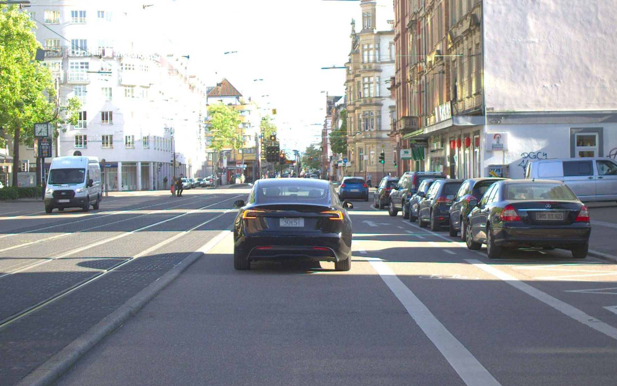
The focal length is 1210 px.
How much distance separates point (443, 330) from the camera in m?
11.7

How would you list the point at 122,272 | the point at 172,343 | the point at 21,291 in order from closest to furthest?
the point at 172,343
the point at 21,291
the point at 122,272

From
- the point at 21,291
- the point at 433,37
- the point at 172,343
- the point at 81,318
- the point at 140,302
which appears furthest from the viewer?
the point at 433,37

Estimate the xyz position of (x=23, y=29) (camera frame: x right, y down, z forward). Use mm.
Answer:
(-18198, -10350, 77503)

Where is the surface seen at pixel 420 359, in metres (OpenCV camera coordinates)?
(0.91, 1.35, 9.91)

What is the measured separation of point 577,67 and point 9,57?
38439 millimetres

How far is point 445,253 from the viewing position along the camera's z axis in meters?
23.4

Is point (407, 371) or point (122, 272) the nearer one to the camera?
point (407, 371)

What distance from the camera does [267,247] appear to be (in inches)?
701

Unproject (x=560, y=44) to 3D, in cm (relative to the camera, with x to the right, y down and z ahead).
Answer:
(1094, -641, 5264)

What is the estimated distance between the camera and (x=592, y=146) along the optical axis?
5270 cm

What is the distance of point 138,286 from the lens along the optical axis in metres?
14.9

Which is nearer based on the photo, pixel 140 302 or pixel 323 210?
pixel 140 302

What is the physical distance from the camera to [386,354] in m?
10.1

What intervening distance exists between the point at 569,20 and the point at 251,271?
37.6 m

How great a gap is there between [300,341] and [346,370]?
1.52 meters

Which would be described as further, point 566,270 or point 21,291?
point 566,270

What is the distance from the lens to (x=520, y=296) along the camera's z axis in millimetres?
15186

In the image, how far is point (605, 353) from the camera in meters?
10.3

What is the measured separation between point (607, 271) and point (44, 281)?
894cm

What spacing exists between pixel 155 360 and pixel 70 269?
8789 millimetres

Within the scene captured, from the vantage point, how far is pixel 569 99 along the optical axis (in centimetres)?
5268

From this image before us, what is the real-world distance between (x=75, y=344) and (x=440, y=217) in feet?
82.3
